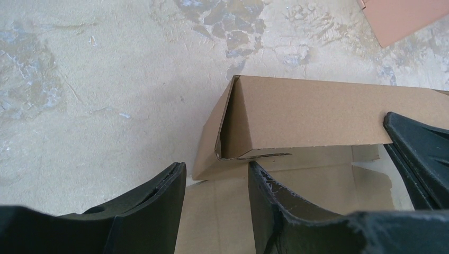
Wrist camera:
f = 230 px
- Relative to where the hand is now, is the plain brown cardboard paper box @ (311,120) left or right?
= right
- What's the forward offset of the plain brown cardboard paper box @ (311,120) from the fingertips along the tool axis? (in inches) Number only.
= 0.7
